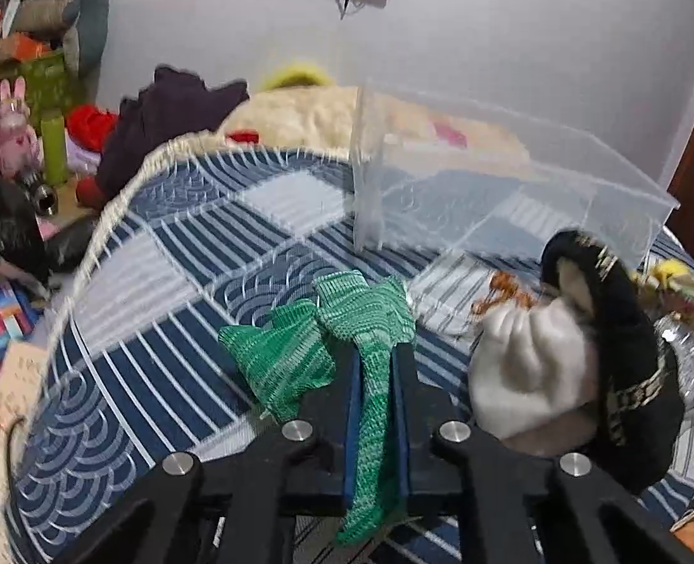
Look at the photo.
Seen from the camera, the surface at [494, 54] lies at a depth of one thousand three hundred sixty-six millimetres.
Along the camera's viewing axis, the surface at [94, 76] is one thousand two hundred forty-seven millimetres out.
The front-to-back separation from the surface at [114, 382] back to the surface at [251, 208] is one hundred nineteen millimetres.
